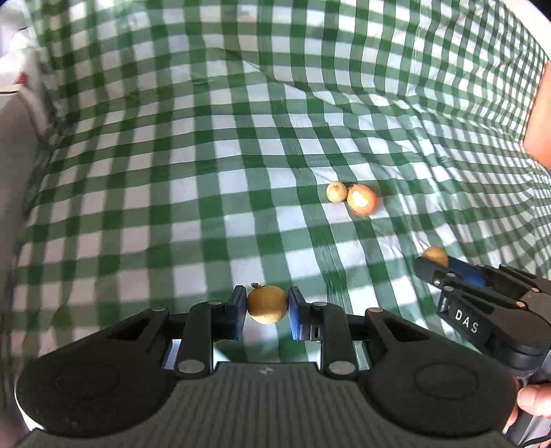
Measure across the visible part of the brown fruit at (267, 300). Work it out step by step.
Physical span ≈ 2.1 cm
Endpoints: (264, 324), (269, 285)
Span in pixels = √((269 − 264)² + (324 − 285)²) = 39 px
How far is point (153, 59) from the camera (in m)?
0.321
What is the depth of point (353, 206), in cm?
30.5
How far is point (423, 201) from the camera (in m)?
0.334
